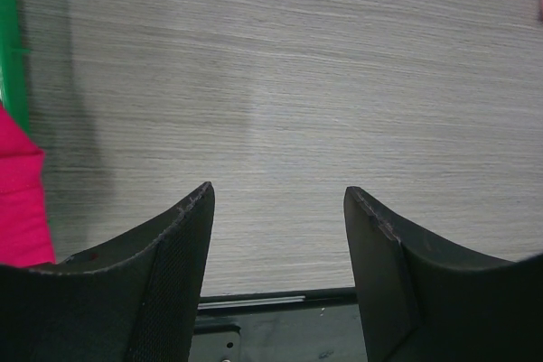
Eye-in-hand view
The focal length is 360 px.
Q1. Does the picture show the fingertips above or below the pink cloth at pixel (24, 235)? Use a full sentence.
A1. The fingertips appear above the pink cloth at pixel (24, 235) in the picture.

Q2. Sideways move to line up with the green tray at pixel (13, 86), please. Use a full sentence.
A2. Lining my fingers up with the green tray at pixel (13, 86) takes a sideways move of 16.2 cm to the left.

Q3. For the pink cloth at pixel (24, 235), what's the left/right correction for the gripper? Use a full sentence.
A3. The horizontal offset in the image from the tool tip to the pink cloth at pixel (24, 235) is 14.7 cm to the left.

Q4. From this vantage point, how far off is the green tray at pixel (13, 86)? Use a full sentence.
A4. Measured from the camera, the green tray at pixel (13, 86) is 21.0 cm away.

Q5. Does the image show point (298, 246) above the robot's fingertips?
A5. No.

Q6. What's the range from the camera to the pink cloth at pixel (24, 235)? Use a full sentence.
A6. Relative to the camera, the pink cloth at pixel (24, 235) sits at a depth of 19.9 cm.

